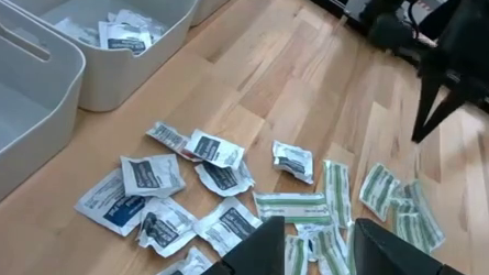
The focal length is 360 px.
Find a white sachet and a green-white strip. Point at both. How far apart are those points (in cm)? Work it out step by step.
White sachet: at (153, 179), depth ≈ 31.6 cm
Green-white strip: at (336, 182), depth ≈ 42.4 cm
Gap in the image plane ≈ 17.7 cm
Depth gap = 42.4 − 31.6 = 10.8 cm
Total distance = √(gap in the image plane² + depth gap²) = √(17.7² + 10.8²) = 20.7 cm
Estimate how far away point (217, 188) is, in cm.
34.1
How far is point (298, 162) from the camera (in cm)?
41.2
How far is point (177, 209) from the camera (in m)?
0.312
